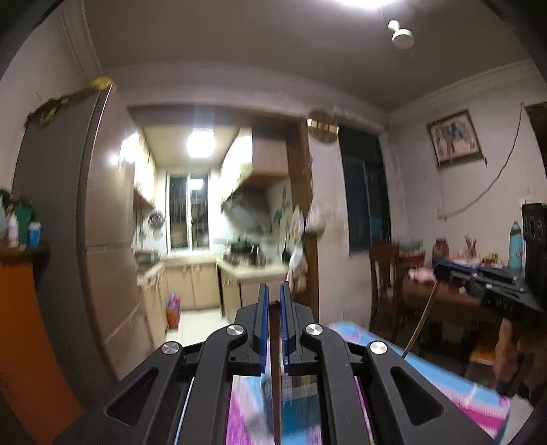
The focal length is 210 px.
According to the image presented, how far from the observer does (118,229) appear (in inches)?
33.34

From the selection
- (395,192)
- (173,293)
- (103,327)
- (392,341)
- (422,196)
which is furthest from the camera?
(173,293)

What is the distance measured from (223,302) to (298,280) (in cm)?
145.3

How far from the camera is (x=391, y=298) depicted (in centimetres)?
181.8

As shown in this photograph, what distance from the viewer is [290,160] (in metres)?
1.876

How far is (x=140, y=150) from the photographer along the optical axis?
1931 millimetres

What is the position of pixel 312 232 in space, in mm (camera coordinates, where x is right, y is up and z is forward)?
(323, 6, 1669)

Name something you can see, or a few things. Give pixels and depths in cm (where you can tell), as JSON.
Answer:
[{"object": "flowered tablecloth", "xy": [444, 383]}, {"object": "cluttered dark table", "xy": [444, 294], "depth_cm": 83.9}, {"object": "thin brown wooden utensil handle", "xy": [275, 359], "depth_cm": 11.7}, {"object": "pale stick", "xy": [422, 318]}, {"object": "wooden chair", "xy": [383, 284], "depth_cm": 190.4}]

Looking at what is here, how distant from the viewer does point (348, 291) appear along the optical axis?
1797 mm

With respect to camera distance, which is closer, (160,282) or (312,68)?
(312,68)

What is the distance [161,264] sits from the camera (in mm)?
2633

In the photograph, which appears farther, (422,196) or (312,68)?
(422,196)

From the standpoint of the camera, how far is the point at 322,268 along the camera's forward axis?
1.674 meters

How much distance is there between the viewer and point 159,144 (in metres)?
2.302

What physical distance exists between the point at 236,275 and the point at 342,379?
1.811 meters

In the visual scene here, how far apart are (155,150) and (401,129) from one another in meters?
3.251

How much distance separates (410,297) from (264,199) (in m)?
1.919

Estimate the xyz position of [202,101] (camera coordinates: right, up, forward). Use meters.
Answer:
(-0.545, 1.022, 1.344)
